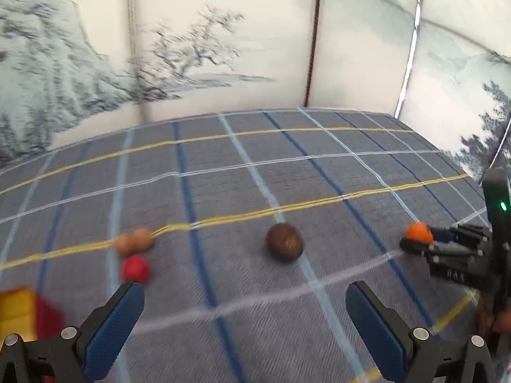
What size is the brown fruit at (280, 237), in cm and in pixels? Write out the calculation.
Real size ≈ 4.2 cm
Edge pixels: (274, 224), (293, 261)
Apparent size = √((293 − 274)² + (261 − 224)²) = 42 px
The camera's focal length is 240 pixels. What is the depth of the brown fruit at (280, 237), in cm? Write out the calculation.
Distance = focal length × real size / apparent size = 240 × 4.2 / 42 = 24.0 cm
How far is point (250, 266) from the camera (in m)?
0.24
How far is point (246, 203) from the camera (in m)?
0.31
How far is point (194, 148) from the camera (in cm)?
40.7
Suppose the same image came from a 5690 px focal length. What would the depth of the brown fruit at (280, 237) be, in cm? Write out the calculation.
Distance = focal length × real size / apparent size = 5690 × 4.2 / 42 = 569.0 cm
